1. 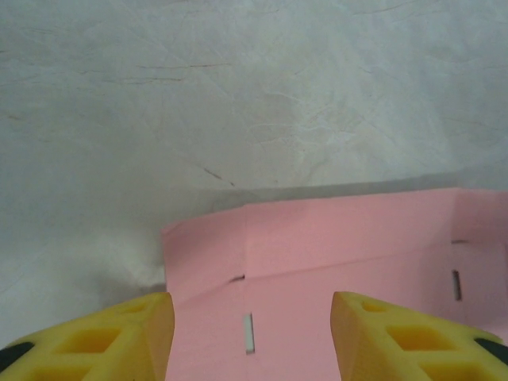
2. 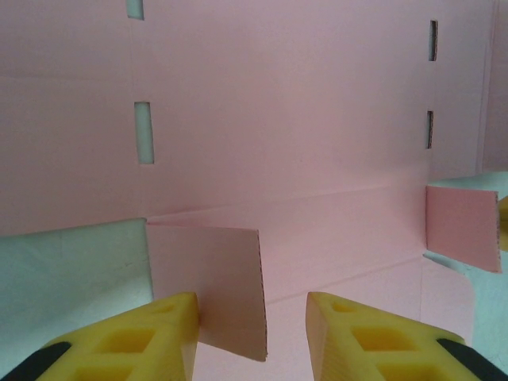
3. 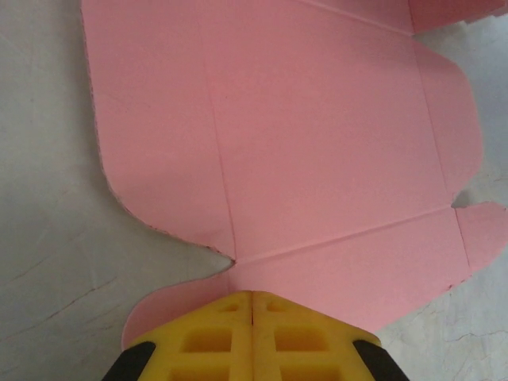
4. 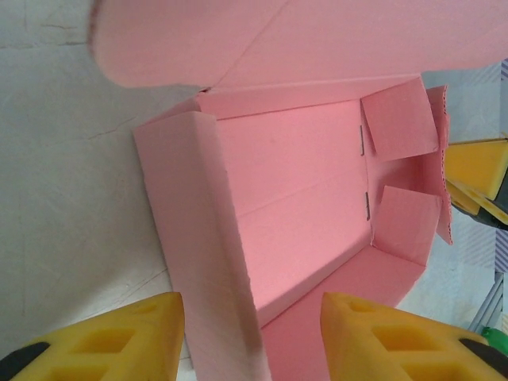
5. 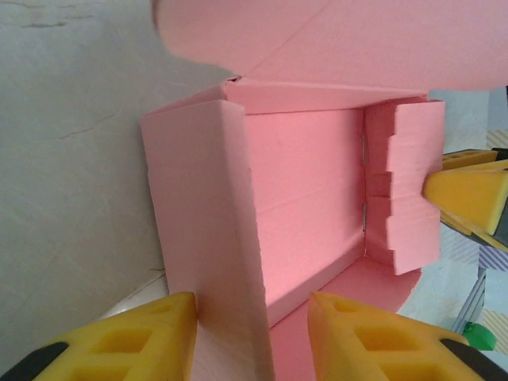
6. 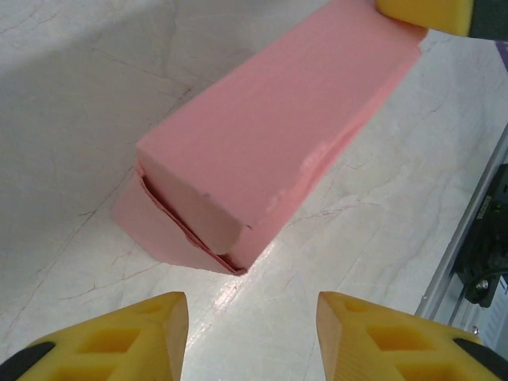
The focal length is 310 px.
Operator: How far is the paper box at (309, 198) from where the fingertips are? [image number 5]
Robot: ~3.1 in
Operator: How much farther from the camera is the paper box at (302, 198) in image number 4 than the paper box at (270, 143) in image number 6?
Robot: 3.0 in
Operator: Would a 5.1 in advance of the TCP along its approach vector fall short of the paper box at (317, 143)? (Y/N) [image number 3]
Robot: N
